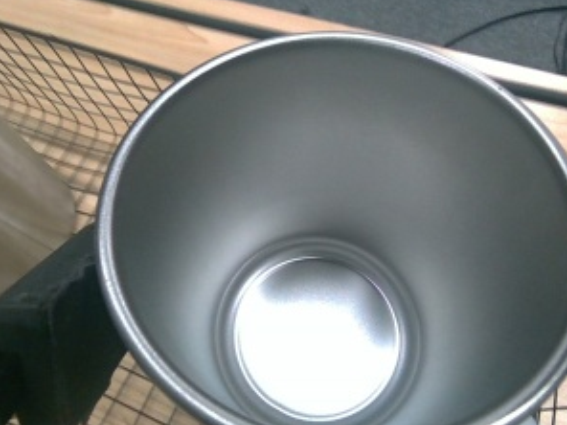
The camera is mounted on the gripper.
How far does point (458,25) lie from the point of view of this shot? Roughly is fine.
Answer:
About 120 cm from the camera.
Checking: how far is point (280,286) from my camera right now? Roughly is fine.
Answer:
That's 13 cm.
Determine the additional camera distance of point (6,87) over point (92,203). Roughly is fine.
Answer:
Around 5 cm, I think.
